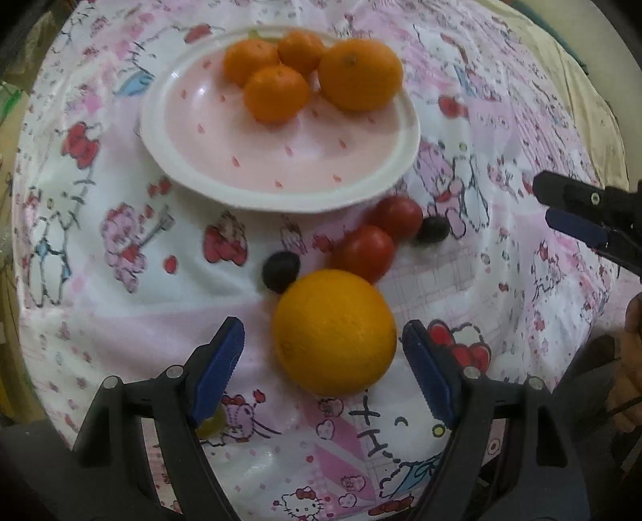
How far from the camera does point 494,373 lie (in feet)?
0.455

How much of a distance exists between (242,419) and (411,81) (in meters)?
0.299

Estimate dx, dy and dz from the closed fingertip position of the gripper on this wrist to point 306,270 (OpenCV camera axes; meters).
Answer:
(-0.009, -0.027, 0.010)

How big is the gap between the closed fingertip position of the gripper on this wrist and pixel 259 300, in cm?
3.6

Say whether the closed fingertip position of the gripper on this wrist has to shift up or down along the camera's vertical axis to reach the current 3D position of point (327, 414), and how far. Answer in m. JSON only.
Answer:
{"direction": "down", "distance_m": 0.054}

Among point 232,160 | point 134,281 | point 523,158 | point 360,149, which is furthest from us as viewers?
point 523,158

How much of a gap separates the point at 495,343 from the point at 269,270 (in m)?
0.155

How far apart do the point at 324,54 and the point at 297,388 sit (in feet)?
0.745

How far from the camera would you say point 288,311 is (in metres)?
0.105

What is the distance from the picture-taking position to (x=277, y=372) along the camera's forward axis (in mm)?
125

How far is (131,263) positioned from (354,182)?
5.44 inches

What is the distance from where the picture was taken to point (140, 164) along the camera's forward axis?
4.55 inches

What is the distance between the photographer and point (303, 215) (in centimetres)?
14.4

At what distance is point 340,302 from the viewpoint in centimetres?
10.1

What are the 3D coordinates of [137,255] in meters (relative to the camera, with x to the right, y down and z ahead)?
(-0.104, -0.001, 0.112)

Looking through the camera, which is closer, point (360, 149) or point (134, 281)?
point (134, 281)

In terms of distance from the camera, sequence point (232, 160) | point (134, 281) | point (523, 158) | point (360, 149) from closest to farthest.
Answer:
point (134, 281) < point (232, 160) < point (360, 149) < point (523, 158)

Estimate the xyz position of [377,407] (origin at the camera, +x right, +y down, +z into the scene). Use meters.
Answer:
(0.032, 0.088, 0.124)

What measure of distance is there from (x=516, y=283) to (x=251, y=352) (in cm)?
19.9

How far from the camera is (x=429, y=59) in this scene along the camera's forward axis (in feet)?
0.622

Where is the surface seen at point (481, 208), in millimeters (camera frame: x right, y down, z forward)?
(139, -43, 181)

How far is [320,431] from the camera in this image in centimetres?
11.5

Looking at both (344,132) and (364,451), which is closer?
(364,451)

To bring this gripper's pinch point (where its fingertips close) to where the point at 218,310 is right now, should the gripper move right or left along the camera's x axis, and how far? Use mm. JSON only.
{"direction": "left", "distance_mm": 56}

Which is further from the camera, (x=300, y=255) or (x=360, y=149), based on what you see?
(x=360, y=149)

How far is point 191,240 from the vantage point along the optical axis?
0.124 m
